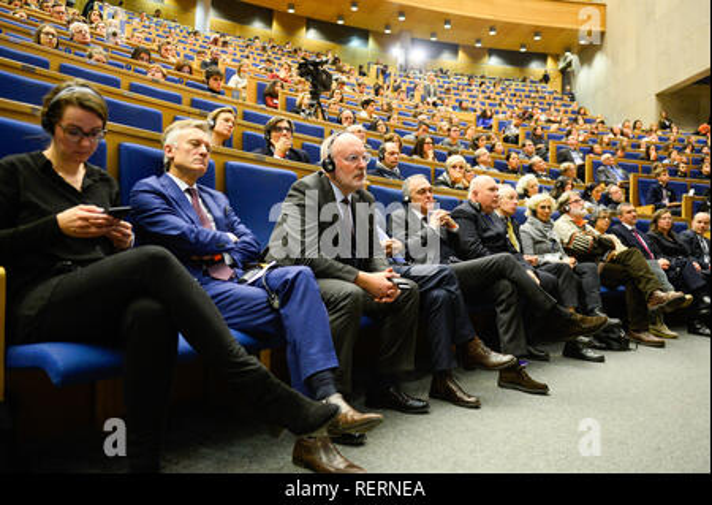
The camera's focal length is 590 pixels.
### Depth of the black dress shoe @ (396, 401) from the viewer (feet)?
7.9 ft

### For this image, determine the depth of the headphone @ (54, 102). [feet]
6.2 ft

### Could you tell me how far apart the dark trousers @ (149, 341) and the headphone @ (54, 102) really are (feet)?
2.8 ft

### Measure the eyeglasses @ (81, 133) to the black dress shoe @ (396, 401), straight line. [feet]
5.0 ft

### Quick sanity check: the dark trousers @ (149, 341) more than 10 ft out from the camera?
Nope

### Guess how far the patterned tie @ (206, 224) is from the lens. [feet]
7.6 ft

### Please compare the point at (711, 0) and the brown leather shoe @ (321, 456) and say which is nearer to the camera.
The point at (711, 0)

